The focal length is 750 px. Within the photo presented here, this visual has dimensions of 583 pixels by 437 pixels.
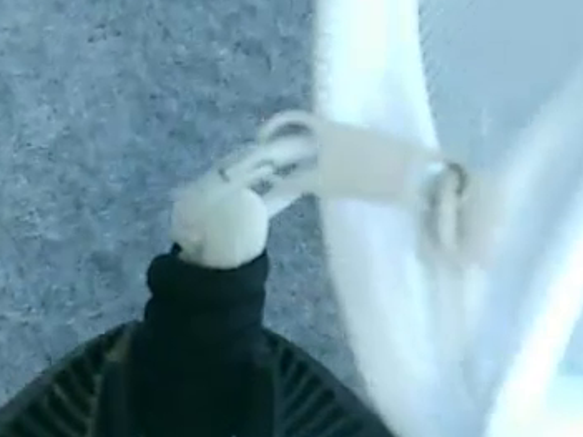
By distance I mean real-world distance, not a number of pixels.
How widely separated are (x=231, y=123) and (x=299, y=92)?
0.03m

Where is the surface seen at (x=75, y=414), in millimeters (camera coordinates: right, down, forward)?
(-29, 26, 98)

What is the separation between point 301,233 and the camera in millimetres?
228

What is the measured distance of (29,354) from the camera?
0.20 metres

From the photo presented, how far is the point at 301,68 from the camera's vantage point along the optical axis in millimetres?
253

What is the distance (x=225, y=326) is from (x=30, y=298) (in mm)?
112

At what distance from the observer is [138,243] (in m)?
0.22

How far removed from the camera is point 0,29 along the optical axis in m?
0.24

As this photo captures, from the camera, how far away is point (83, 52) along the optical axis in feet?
0.80

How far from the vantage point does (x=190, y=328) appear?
0.367 ft

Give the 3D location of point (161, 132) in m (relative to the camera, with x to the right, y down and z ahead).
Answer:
(-0.041, -0.027, 0.235)

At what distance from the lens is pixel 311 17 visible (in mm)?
264

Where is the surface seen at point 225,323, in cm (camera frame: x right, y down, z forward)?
(-1.0, 1.6, 11.3)

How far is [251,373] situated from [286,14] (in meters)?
0.17

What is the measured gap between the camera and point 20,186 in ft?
0.72

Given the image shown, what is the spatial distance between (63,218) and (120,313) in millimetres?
34
